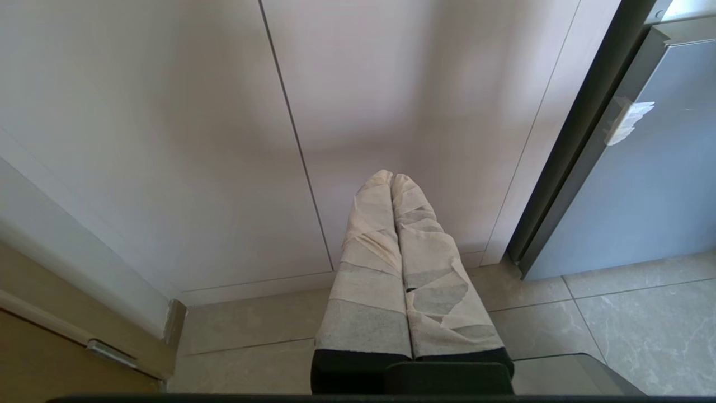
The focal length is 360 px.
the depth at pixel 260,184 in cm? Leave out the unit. 74
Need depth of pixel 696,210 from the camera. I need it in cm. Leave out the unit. 90
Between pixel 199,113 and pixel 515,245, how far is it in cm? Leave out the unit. 93
